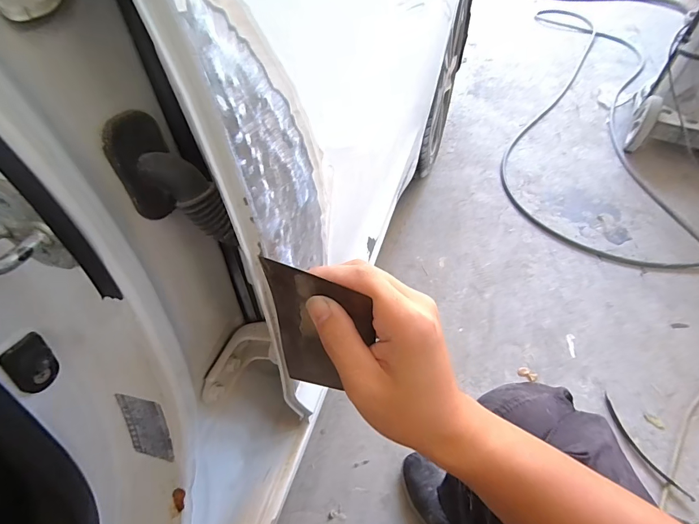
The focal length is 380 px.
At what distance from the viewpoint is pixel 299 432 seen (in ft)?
1.849

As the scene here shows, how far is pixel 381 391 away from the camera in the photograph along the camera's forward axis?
217mm

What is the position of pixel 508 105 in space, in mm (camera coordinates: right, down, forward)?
(705, -696, 1684)

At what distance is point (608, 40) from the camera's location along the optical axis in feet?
6.721

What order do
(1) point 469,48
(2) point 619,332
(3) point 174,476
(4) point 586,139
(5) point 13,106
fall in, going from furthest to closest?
(1) point 469,48 > (4) point 586,139 > (2) point 619,332 > (3) point 174,476 > (5) point 13,106

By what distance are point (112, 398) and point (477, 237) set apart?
1061mm

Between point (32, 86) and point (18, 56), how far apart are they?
12mm

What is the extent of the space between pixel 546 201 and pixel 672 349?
557 millimetres

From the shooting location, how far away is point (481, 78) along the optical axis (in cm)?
178.9

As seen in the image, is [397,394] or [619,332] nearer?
[397,394]

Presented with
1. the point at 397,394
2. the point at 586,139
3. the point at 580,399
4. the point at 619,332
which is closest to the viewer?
the point at 397,394

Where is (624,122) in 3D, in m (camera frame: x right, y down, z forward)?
(1.110, -0.562, 1.530)

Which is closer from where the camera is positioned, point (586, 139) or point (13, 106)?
point (13, 106)

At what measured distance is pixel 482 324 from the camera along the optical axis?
98.7 cm

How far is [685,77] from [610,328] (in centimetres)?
101.1

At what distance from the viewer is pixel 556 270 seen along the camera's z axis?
3.593 feet

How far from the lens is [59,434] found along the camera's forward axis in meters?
0.285

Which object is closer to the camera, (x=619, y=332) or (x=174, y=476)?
(x=174, y=476)

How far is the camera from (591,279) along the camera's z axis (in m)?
1.072

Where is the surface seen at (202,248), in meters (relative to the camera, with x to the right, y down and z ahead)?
(-0.109, -0.010, 0.282)

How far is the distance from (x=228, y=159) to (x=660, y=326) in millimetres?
1206

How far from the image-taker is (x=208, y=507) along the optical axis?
40.4cm

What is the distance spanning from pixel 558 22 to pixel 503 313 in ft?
6.930
